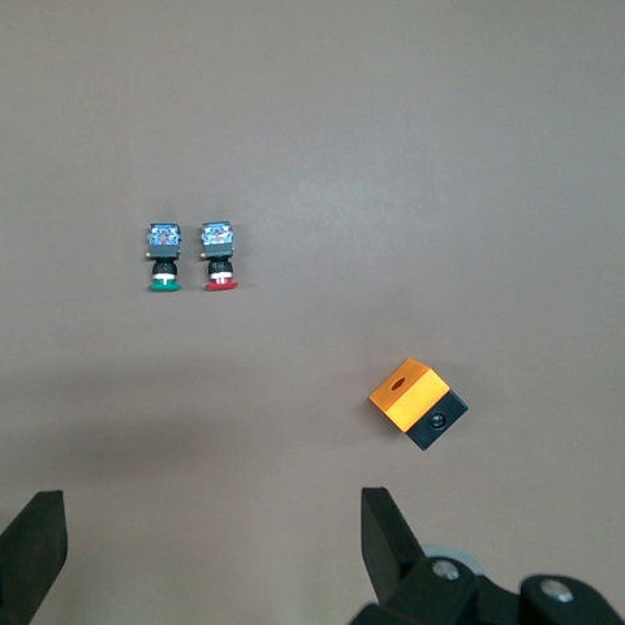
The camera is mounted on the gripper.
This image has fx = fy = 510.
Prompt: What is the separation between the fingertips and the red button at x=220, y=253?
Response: approximately 44.9 centimeters

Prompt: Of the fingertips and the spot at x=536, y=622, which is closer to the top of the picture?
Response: the fingertips

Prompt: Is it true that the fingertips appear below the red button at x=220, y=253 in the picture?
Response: yes

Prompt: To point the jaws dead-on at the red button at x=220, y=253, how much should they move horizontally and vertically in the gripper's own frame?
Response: left by 1.6 centimeters / up by 8.1 centimeters

